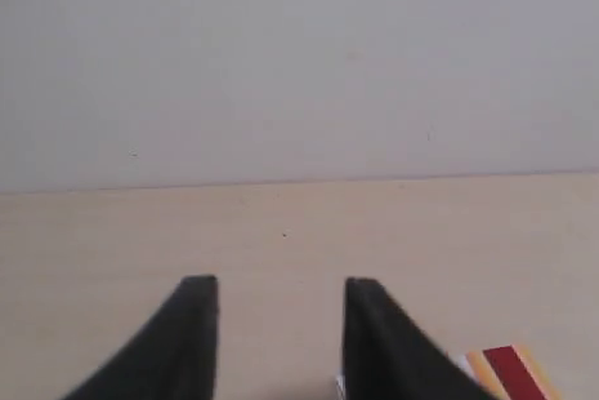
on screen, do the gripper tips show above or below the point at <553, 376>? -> above
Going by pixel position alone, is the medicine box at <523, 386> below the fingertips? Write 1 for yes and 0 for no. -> 1
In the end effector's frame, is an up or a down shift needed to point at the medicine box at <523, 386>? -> down
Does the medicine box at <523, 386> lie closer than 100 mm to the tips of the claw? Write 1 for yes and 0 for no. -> 0
